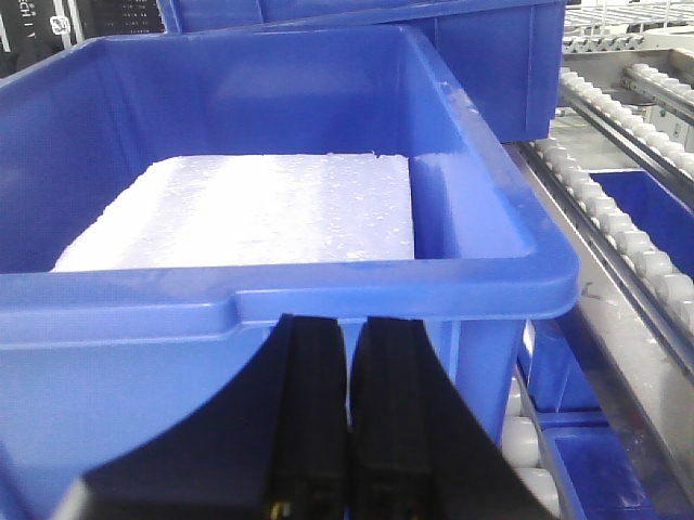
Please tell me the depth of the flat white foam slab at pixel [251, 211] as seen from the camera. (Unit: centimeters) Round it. 41
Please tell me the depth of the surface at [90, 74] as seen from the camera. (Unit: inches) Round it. 21
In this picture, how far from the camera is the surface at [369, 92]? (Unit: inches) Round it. 23
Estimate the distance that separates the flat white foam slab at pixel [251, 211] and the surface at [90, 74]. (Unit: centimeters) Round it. 25
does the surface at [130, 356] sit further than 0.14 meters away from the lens Yep
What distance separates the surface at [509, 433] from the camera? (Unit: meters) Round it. 0.33
